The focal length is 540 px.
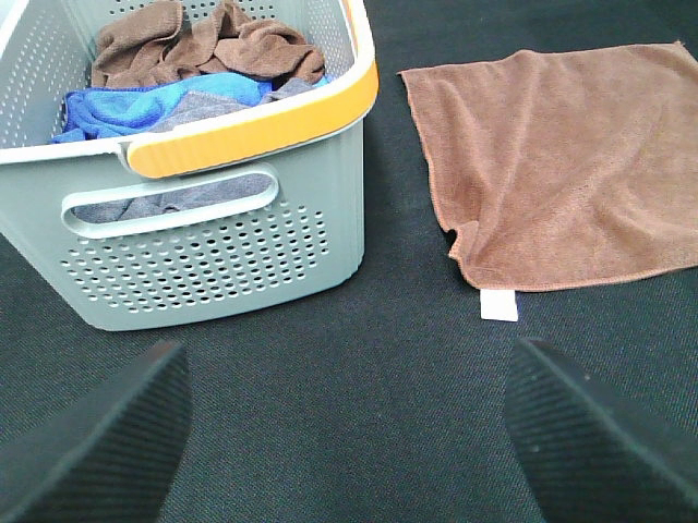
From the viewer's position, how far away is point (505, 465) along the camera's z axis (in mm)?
341

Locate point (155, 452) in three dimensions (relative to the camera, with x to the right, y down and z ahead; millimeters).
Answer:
(-35, 40, 100)

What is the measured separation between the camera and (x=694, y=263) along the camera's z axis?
0.424 meters

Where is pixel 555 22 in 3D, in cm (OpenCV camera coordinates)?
(25.6, -26.5, 66.8)

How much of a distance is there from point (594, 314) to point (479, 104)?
0.266m

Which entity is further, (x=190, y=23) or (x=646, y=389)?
(x=190, y=23)

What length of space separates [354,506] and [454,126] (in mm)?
369

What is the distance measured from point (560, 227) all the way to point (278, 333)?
0.250 m

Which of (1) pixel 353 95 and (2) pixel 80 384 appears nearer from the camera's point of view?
(1) pixel 353 95

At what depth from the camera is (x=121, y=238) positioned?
32.5 cm

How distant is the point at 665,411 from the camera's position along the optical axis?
35.6 cm

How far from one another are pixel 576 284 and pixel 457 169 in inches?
6.07

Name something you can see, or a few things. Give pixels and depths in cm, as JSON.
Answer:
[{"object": "grey basket", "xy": [207, 251], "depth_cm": 35.0}]

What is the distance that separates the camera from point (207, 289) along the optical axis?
383 millimetres

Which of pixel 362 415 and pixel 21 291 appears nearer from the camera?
pixel 362 415

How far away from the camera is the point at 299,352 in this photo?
40.2 centimetres

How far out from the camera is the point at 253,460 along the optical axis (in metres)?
0.354

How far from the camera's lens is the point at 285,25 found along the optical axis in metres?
0.559
